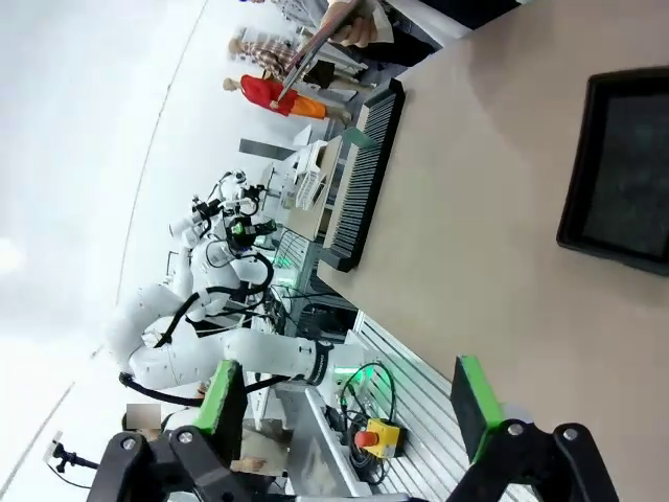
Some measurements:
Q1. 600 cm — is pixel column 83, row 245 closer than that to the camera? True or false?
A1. True

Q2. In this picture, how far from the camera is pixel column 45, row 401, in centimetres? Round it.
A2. Close to 279 cm.

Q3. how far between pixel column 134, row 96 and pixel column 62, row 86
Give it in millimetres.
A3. I get 1074 mm.

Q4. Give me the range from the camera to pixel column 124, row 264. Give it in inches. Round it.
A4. It's about 178 in away.

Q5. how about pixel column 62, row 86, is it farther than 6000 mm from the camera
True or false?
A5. False

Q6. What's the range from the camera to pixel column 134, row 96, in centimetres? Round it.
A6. It's about 397 cm away.

